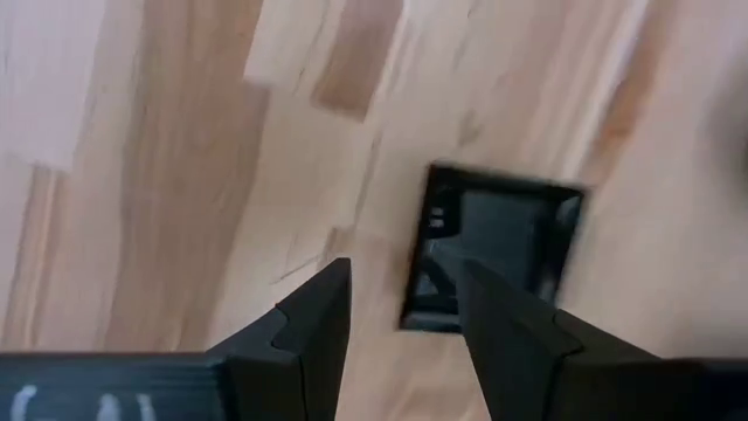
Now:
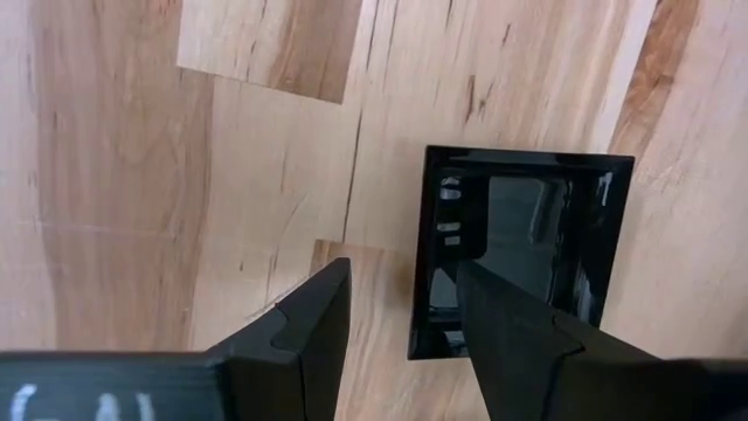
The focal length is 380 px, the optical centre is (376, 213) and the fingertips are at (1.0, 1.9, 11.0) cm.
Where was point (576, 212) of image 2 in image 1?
[543, 227]
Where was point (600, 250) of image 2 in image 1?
[559, 257]
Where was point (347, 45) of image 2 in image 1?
[375, 75]
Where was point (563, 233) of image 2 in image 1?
[533, 242]
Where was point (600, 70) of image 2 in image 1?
[572, 117]
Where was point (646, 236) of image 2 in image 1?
[599, 250]
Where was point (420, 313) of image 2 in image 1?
[411, 295]
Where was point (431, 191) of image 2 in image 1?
[430, 201]
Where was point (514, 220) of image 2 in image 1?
[494, 229]
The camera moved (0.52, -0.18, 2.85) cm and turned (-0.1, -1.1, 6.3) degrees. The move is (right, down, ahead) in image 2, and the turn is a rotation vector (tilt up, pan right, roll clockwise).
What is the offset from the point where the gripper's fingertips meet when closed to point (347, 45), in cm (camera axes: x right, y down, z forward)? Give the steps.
In image 1: (375, 75)
Lens distortion: small
Without the rotation = (375, 75) rotated by (0.1, 1.1, -6.3) degrees = (367, 75)
Parallax in y = 75 - 45 = 30 px
Pixels from centre = 75 - 213 = -138 px
Depth = (focal length * move down - pixels from centre * move ahead) / parallax = (380 * (-0.18) - (-138) * 2.85) / 30 = (-68.4 - (-393.3)) / 30 = 324.9 / 30 = 10.8 cm
Right of the camera = (x - centre x) * depth / focal length = (347 - 376) * 10.8 / 380 = -0.8 cm
Down from the camera = (y - centre y) * depth / focal length = (45 - 213) * 10.8 / 380 = -4.8 cm
Offset = (right, down, depth) - fingertips = (-0.8, -4.8, 10.8) - (1.0, 1.9, 11.0) = (-1.8, -6.7, -0.2) cm
Between the fingers? no
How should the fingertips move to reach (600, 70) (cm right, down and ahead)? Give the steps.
In image 1: (572, 117)
Lens distortion: small
Without the rotation = (572, 117) rotated by (0.1, 1.1, -6.3) degrees = (569, 94)
Parallax in x = 569 - 600 = -31 px
Pixels from centre = 569 - 376 = 193 px
Depth = (focal length * move right - pixels from centre * move ahead) / parallax = (380 * 0.52 - 193 * 2.85) / (-31) = (197.6 - 550.05) / (-31) = -352.45 / (-31) = 11.4 cm
Right of the camera = (x - centre x) * depth / focal length = (600 - 376) * 11.4 / 380 = 6.7 cm
Down from the camera = (y - centre y) * depth / focal length = (70 - 213) * 11.4 / 380 = -4.3 cm
Offset = (right, down, depth) - fingertips = (6.7, -4.3, 11.4) - (1.0, 1.9, 11.0) = (5.7, -6.2, 0.4) cm
Between the fingers? no
